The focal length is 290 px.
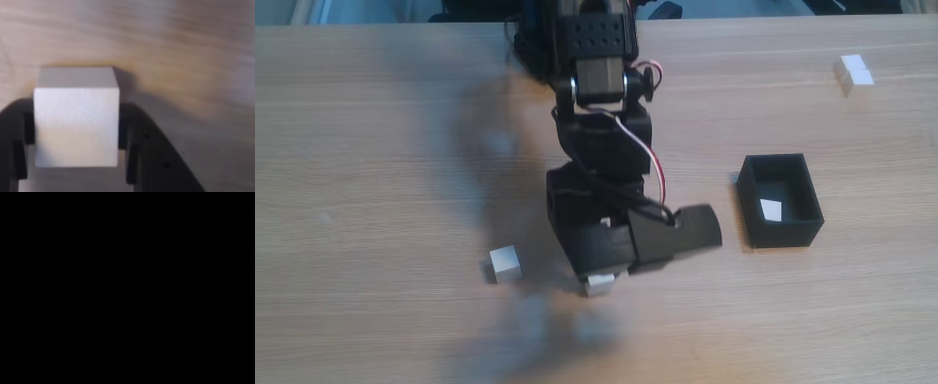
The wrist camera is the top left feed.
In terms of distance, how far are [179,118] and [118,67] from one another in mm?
34

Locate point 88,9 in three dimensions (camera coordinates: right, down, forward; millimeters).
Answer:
(-15, -34, 112)

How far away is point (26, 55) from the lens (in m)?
0.110

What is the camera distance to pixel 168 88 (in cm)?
12.4

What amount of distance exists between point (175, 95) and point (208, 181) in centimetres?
4.1

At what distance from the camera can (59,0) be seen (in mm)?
109

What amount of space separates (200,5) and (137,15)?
0.081ft

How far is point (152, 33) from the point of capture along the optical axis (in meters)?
0.119

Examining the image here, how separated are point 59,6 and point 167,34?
1.75 inches

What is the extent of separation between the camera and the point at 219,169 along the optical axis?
0.134m

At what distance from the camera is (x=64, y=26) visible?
0.365ft

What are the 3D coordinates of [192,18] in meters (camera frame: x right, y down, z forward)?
(0.025, -0.031, 0.121)

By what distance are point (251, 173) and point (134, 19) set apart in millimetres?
82

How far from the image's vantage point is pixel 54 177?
121mm

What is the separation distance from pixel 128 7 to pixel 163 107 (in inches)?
1.68

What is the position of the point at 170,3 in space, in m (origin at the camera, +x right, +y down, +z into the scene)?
(0.017, -0.036, 0.118)

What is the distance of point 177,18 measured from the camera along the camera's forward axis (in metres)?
0.120

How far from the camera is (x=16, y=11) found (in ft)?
0.350
